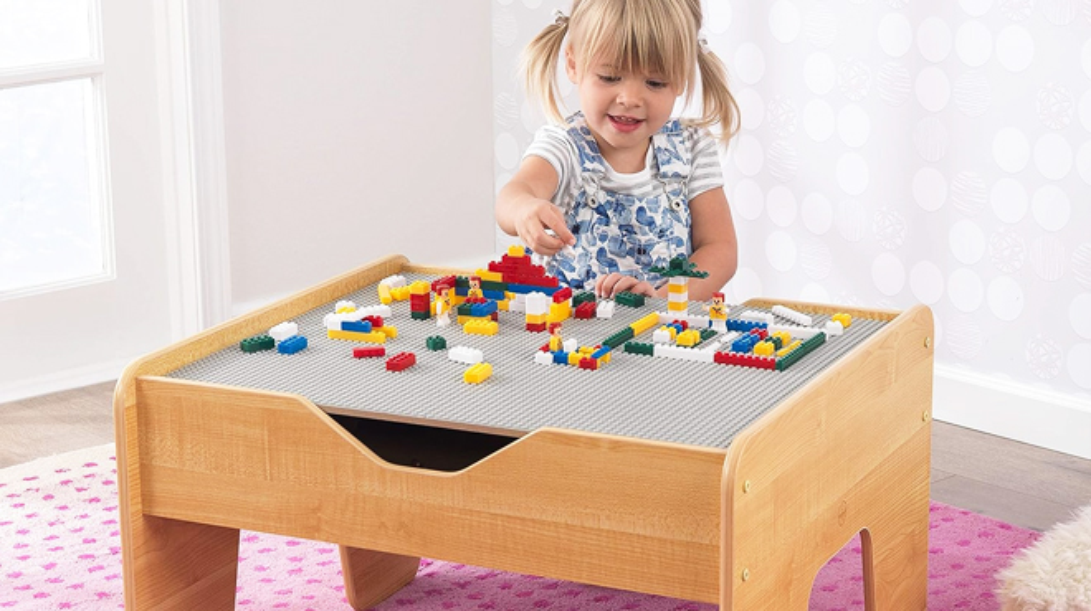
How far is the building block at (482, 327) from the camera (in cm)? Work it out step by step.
Opposite edges: (462, 325), (499, 328)
Physical size ≈ 4.2 cm
Apparent size = √((499 - 462)² + (328 - 325)²) = 37 px
Focal length ≈ 2440 px
Distance = focal length · physical size / apparent size = 2440 · 4.2 / 37 = 277.0 cm
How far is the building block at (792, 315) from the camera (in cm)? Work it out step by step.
Opposite edges: (771, 308), (813, 324)
Physical size ≈ 5.2 cm
Apparent size = √((813 - 771)² + (324 - 308)²) = 45 px
Distance = focal length · physical size / apparent size = 2440 · 5.2 / 45 = 282.0 cm
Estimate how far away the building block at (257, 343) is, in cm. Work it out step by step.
Opposite edges: (239, 347), (275, 340)
Physical size ≈ 4.0 cm
Apparent size = √((275 - 239)² + (347 - 340)²) = 37 px
Distance = focal length · physical size / apparent size = 2440 · 4.0 / 37 = 263.8 cm
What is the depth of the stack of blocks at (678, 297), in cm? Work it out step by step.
Opposite edges: (677, 276), (678, 314)
Physical size ≈ 4.4 cm
Apparent size = √((678 - 677)² + (314 - 276)²) = 38 px
Distance = focal length · physical size / apparent size = 2440 · 4.4 / 38 = 282.5 cm
